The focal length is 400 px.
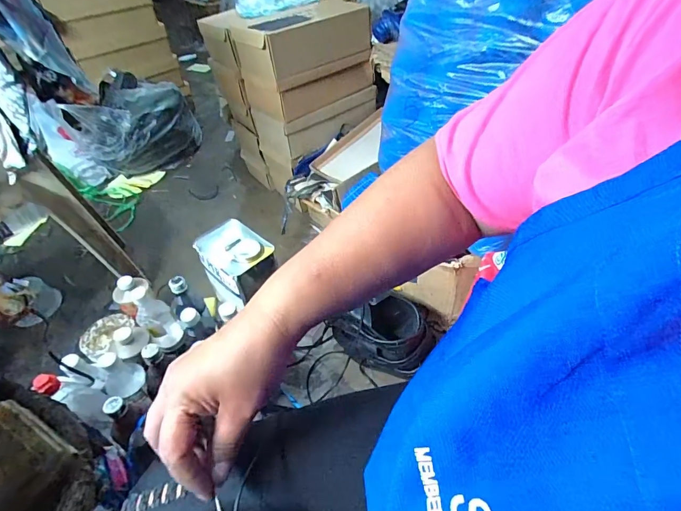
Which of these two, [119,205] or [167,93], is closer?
[119,205]

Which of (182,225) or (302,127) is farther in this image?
(182,225)

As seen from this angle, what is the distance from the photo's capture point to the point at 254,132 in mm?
1171

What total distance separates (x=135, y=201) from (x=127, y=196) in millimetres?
70

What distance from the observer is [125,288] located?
866 millimetres

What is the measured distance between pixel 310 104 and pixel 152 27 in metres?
0.860

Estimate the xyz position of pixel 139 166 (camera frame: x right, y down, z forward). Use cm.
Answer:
(-68.9, -30.5, 136.9)

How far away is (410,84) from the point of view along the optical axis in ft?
2.468

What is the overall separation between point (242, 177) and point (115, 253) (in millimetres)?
518

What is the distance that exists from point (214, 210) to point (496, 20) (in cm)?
94.2

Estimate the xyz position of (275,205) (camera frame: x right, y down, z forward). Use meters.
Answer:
(-0.200, -0.154, 1.224)

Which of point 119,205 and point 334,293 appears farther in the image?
point 119,205

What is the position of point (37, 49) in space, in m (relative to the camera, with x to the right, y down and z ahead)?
(-0.490, -0.333, 0.644)

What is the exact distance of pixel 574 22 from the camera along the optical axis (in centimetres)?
21.6

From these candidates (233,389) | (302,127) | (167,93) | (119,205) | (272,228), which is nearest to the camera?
(233,389)

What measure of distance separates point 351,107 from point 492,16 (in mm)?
567

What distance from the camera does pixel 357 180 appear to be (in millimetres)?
915

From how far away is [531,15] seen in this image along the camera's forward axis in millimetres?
551

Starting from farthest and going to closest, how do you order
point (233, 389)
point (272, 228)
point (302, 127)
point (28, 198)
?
point (272, 228) > point (302, 127) > point (28, 198) > point (233, 389)

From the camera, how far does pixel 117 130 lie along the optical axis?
4.229 ft

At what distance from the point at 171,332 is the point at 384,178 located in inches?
29.58

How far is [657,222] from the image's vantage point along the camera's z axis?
0.150 m

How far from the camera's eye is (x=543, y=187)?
0.200 metres
